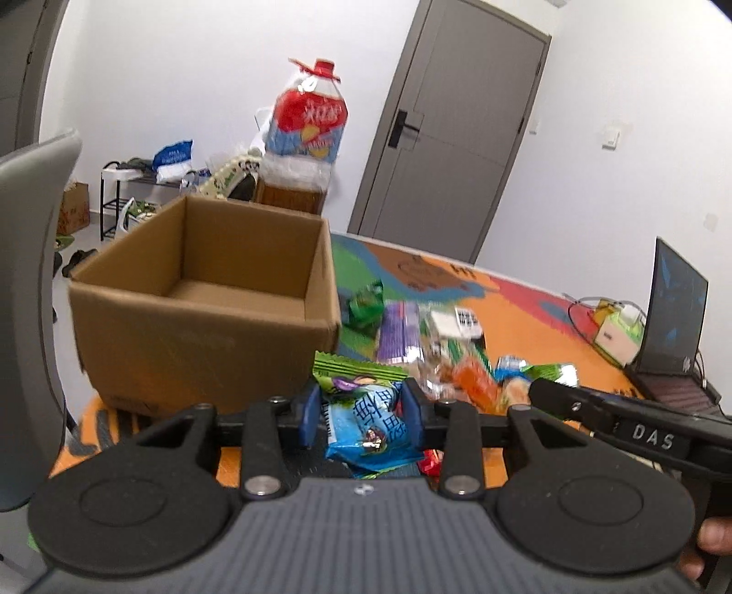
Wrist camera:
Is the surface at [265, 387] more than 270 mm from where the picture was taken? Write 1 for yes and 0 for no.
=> 0
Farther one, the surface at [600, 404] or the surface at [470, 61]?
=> the surface at [470, 61]
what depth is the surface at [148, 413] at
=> ~183 mm
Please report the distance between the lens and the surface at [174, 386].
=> ~166 mm
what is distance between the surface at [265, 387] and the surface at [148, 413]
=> ~93 mm
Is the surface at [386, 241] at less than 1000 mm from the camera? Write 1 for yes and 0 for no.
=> 0
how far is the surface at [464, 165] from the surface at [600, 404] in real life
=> ~2024 mm
